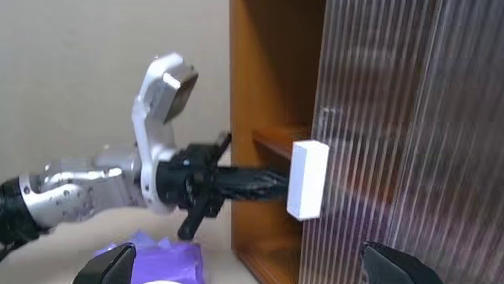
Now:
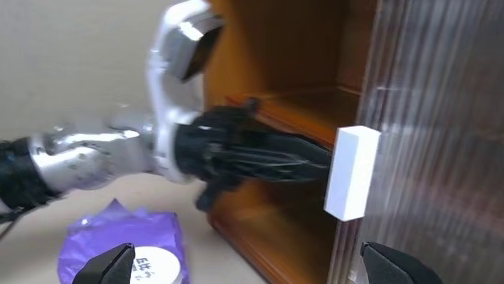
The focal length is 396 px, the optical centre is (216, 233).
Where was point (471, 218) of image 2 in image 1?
[495, 274]
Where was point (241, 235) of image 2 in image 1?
[264, 268]
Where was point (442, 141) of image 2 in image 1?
[464, 192]
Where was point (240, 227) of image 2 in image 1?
[264, 259]
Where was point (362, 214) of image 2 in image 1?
hidden
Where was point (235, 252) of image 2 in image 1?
out of view
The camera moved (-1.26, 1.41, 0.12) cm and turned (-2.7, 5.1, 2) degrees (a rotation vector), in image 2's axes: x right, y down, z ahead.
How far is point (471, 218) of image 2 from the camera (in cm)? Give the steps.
In image 1: (495, 274)
Lens distortion: small
With the camera's turn undone = (495, 274) rotated by (2.7, -5.1, -2) degrees = (445, 245)
Parallax in y = 245 - 218 = 27 px
Pixels from centre = 245 - 233 = 12 px
Depth = (focal length × move down - pixels from centre × move ahead) / parallax = (396 × 1.41 - 12 × 0.12) / 27 = (558.36 - 1.44) / 27 = 556.92 / 27 = 20.6 cm
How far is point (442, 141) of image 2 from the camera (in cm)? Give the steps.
In image 1: (464, 192)
Lens distortion: small
With the camera's turn undone = (464, 192) rotated by (2.7, -5.1, -2) degrees = (417, 168)
Parallax in y = 168 - 141 = 27 px
Pixels from centre = 168 - 233 = -65 px
Depth = (focal length × move down - pixels from centre × move ahead) / parallax = (396 × 1.41 - (-65) × 0.12) / 27 = (558.36 - (-7.8)) / 27 = 566.16 / 27 = 21.0 cm
